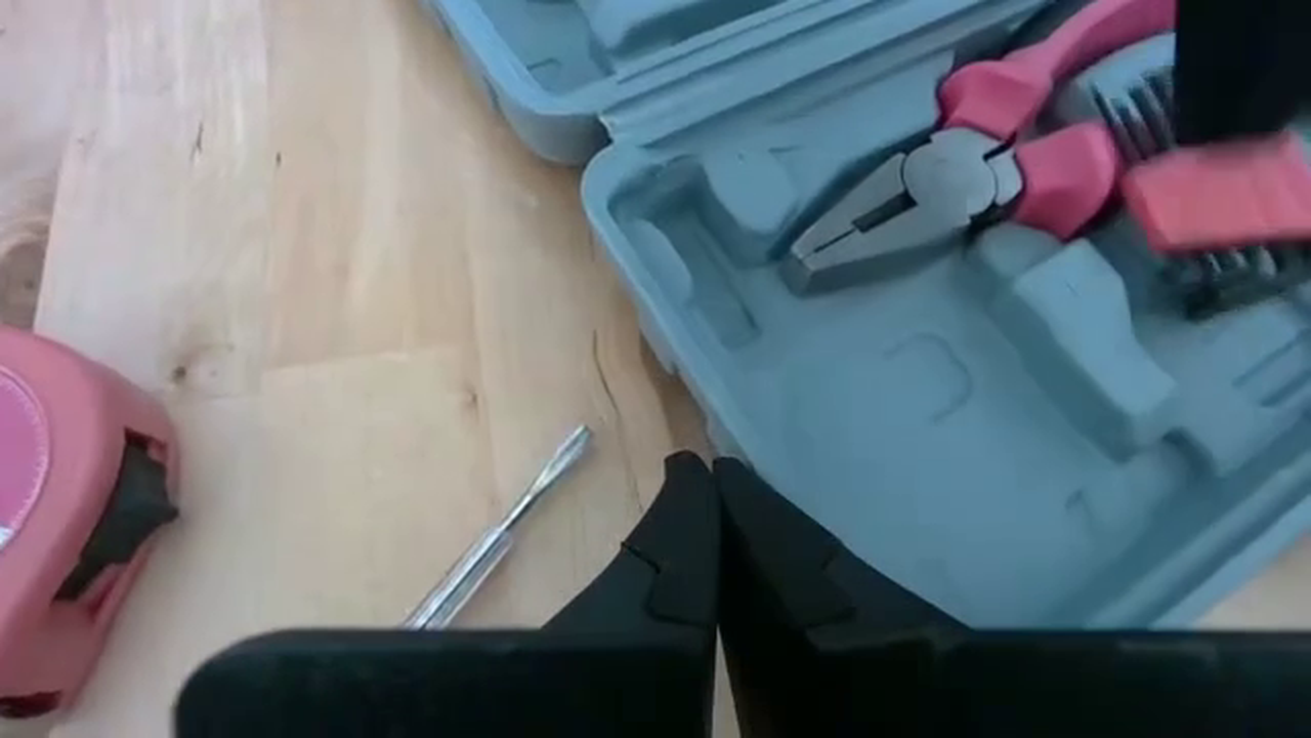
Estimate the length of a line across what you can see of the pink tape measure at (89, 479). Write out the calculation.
True size: about 5.2 cm
Edge pixels: (89, 361), (89, 675)
Size in the image = 675 - 361 = 314 px
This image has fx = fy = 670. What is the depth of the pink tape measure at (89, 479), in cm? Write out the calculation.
Distance = focal length * true size / size in the image = 670 * 5.2 / 314 = 11.1 cm
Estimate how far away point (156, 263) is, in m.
0.141
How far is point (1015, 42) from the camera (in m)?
0.157
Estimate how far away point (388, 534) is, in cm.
12.2
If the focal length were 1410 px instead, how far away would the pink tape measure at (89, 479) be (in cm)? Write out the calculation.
Distance = focal length * true size / size in the image = 1410 * 5.2 / 314 = 23.4 cm
